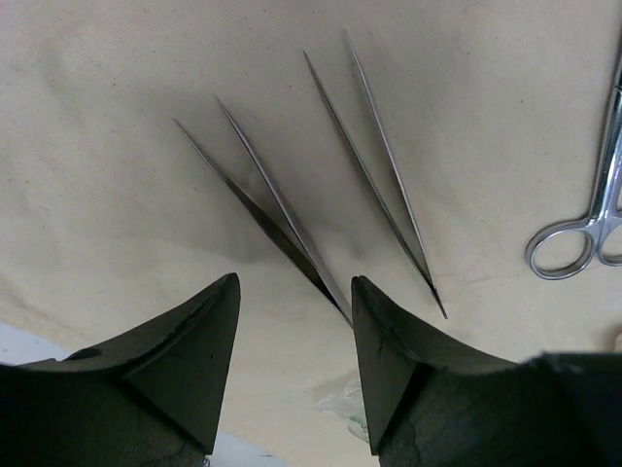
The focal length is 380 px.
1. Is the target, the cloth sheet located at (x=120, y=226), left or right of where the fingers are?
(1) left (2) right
(1)
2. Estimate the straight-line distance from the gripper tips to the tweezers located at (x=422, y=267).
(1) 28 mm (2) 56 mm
(2)
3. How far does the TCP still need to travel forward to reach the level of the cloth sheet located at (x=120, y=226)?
13 mm
